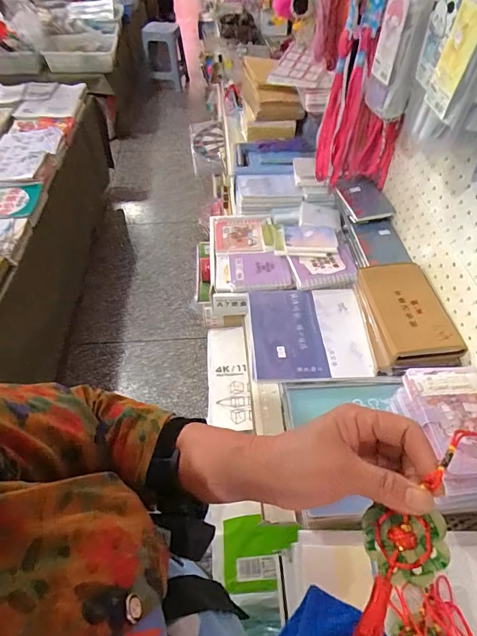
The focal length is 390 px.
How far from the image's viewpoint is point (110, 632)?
0.691 ft

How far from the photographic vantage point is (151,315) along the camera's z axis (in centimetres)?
173.8

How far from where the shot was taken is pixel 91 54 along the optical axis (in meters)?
2.209

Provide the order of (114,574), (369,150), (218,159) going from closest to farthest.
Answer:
(114,574), (369,150), (218,159)

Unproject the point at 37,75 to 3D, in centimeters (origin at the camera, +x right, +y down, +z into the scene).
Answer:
(-116.9, -141.2, 229.4)

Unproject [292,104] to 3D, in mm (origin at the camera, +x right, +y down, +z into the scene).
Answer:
(130, -518, 954)

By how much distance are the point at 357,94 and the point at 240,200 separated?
1.034ft

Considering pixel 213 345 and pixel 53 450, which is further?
pixel 213 345

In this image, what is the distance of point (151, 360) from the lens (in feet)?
5.242

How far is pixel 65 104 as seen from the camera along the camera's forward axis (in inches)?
64.90

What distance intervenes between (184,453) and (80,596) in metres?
0.131

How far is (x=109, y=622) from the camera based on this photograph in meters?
0.213

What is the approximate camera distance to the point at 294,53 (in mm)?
1002

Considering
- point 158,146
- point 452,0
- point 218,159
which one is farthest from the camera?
point 158,146

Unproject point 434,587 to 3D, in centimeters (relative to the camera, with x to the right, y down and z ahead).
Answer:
(22.3, 30.5, 44.6)

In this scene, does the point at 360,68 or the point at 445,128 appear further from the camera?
the point at 360,68

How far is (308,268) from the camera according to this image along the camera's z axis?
0.726m

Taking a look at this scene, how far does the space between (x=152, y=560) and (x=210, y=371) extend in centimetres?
63.9

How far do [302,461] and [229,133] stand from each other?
48.82 inches

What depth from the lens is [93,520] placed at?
0.244 m

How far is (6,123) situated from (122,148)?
0.800 metres

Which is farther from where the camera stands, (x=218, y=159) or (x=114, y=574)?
(x=218, y=159)

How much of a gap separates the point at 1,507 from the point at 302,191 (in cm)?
80.5
